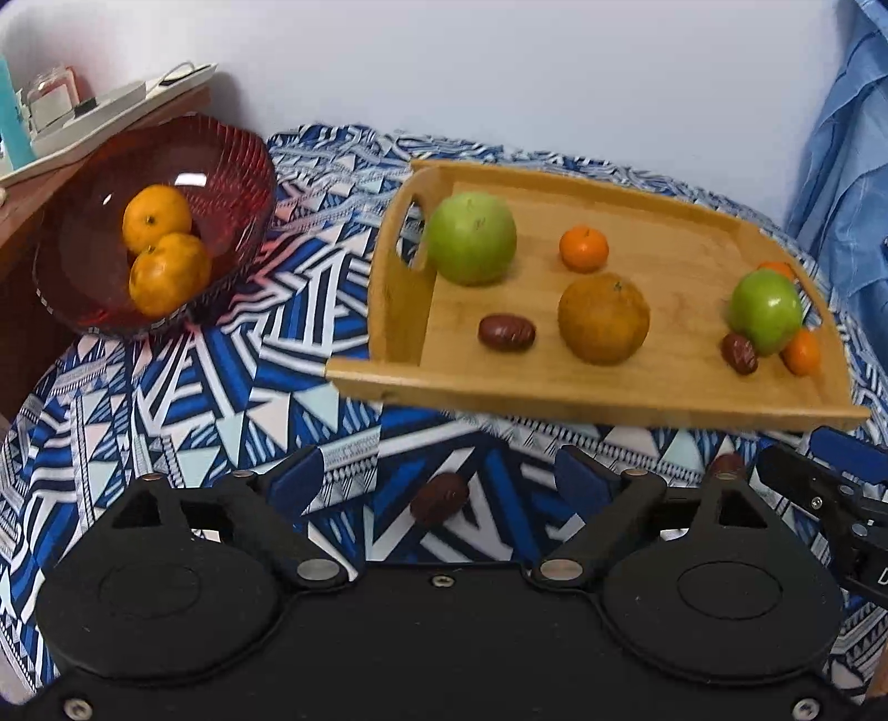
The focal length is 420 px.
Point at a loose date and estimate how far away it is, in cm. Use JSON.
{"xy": [440, 498], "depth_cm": 17.0}
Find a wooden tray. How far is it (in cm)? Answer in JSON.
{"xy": [555, 401], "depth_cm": 19.2}
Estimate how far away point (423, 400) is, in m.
0.203
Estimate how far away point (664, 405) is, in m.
0.188
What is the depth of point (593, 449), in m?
0.201
